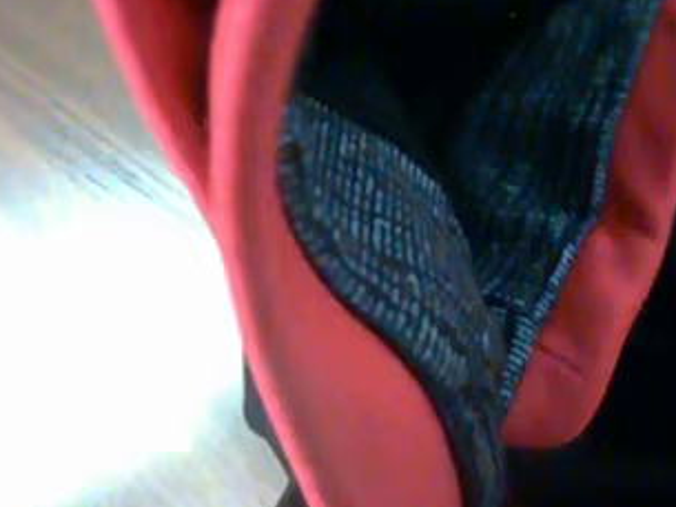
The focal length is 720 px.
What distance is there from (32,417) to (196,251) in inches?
6.13

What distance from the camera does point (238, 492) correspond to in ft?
1.052

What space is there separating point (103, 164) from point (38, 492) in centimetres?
18.4

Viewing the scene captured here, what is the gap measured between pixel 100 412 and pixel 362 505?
331mm

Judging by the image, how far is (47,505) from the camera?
400 mm

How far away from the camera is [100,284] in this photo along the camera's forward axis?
0.361 meters

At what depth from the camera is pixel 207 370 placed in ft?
1.063

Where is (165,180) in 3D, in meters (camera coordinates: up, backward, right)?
(0.033, -0.329, -0.077)

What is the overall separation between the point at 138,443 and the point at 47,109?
173 millimetres

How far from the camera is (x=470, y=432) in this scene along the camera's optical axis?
0.252 feet

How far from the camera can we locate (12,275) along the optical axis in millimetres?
402

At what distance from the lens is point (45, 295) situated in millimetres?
387

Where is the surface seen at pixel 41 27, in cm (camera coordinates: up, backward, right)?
(11.6, -37.1, -15.0)

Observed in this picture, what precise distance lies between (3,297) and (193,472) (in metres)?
0.157

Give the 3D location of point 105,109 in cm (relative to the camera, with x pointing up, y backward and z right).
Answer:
(6.9, -34.8, -11.0)

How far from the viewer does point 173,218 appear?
328mm

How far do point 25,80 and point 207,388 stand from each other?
0.192 metres

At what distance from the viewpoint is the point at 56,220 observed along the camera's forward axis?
0.376 m
